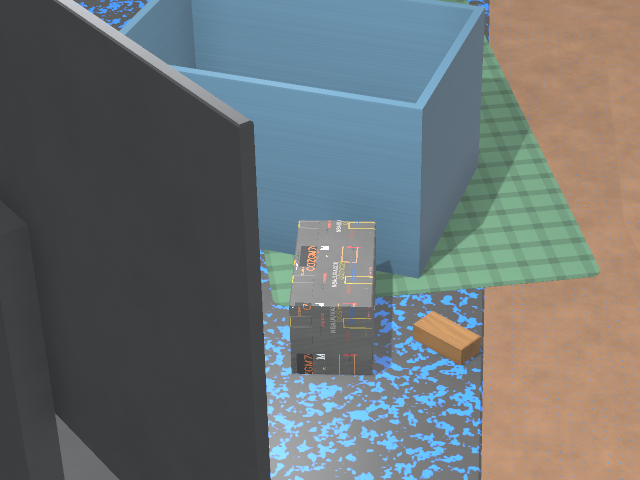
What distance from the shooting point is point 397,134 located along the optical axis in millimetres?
1320

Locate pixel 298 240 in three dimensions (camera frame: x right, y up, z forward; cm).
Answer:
(-1.8, 0.0, 132.3)

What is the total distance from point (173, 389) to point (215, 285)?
0.369 ft

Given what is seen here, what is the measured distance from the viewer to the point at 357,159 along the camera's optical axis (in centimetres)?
134.8

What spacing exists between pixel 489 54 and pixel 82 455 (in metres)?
0.75

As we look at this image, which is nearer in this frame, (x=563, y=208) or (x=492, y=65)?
(x=563, y=208)

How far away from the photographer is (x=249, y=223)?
0.74 meters

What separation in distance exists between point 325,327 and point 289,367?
0.06 meters

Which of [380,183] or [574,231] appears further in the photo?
[574,231]

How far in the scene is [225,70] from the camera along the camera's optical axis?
1581mm

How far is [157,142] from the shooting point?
2.574 feet

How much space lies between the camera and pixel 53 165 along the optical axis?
0.91m

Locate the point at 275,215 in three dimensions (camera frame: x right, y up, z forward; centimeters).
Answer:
(-4.0, 2.2, 141.1)

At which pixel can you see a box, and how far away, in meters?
(333, 298), 1.254 meters

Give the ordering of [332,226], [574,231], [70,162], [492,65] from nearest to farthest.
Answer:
1. [70,162]
2. [332,226]
3. [574,231]
4. [492,65]

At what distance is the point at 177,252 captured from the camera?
2.662ft

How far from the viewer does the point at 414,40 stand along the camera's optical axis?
1489mm

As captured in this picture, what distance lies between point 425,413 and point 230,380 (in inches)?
17.84
